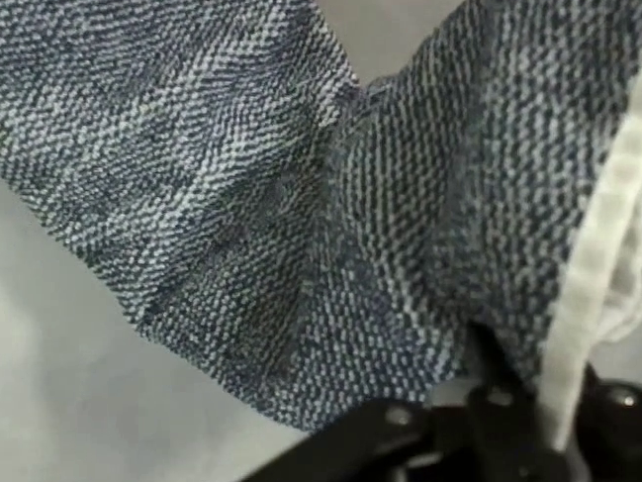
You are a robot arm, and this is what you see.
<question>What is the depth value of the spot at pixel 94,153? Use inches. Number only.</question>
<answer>9.4</answer>
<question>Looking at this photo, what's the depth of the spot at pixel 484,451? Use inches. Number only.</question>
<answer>4.0</answer>
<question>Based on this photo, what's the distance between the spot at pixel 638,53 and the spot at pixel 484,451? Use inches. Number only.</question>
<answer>2.8</answer>
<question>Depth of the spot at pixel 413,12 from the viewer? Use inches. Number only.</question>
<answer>13.4</answer>
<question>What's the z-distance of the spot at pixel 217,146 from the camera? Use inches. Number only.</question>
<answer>9.5</answer>
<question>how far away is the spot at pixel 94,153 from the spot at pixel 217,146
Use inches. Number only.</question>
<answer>1.5</answer>
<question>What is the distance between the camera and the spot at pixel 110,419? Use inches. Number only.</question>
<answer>14.5</answer>
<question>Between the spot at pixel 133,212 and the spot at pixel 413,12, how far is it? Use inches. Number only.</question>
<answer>6.8</answer>
